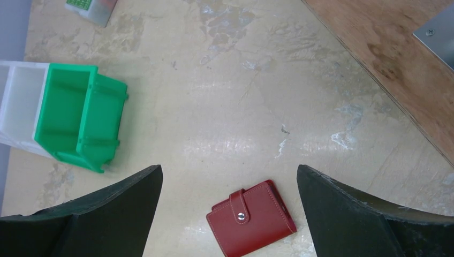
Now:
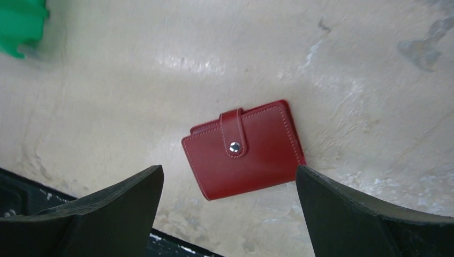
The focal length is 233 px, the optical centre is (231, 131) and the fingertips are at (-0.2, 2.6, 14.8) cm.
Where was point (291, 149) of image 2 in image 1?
[279, 215]
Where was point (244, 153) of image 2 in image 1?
[248, 220]
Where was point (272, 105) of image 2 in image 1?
[261, 184]
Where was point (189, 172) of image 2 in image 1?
[213, 240]
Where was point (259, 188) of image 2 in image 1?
[264, 245]
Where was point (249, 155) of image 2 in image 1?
[252, 221]
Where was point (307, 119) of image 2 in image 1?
[288, 190]
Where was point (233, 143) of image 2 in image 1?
[240, 213]
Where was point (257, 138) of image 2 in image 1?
[255, 208]
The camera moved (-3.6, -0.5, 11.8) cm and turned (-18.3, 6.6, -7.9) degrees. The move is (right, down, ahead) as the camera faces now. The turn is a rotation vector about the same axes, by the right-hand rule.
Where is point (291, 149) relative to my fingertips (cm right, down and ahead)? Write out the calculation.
In image 1: (279, 215)
Lens distortion: small
Without the rotation = (279, 215) rotated by (18.3, -6.6, 7.9) degrees = (243, 140)
Parallax in x = 243 - 291 = -48 px
Pixels from centre = 243 - 231 = 12 px
Depth = (focal length * move right - pixels from centre * move ahead) / parallax = (233 * (-3.6) - 12 * 11.8) / (-48) = (-838.8 - 141.6) / (-48) = -980.4 / (-48) = 20.4 cm
Right of the camera = (x - centre x) * depth / focal length = (291 - 231) * 20.4 / 233 = 5.3 cm
Down from the camera = (y - centre y) * depth / focal length = (149 - 131) * 20.4 / 233 = 1.6 cm
From the fingertips = (right, down, depth) - fingertips = (5.3, 1.6, 20.4) - (-0.2, 2.6, 14.8) = (5.5, -1.0, 5.6) cm
Would the fingertips close on that exact spot? no
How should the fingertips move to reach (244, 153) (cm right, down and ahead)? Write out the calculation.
In image 1: (248, 220)
Lens distortion: small
Without the rotation = (248, 220) rotated by (18.3, -6.6, 7.9) degrees = (214, 141)
Parallax in x = 214 - 244 = -30 px
Pixels from centre = 214 - 231 = -17 px
Depth = (focal length * move right - pixels from centre * move ahead) / parallax = (233 * (-3.6) - (-17) * 11.8) / (-30) = (-838.8 - (-200.6)) / (-30) = -638.2 / (-30) = 21.3 cm
Right of the camera = (x - centre x) * depth / focal length = (244 - 231) * 21.3 / 233 = 1.2 cm
Down from the camera = (y - centre y) * depth / focal length = (153 - 131) * 21.3 / 233 = 2.0 cm
From the fingertips = (right, down, depth) - fingertips = (1.2, 2.0, 21.3) - (-0.2, 2.6, 14.8) = (1.4, -0.6, 6.5) cm
Would the fingertips close on that exact spot? no
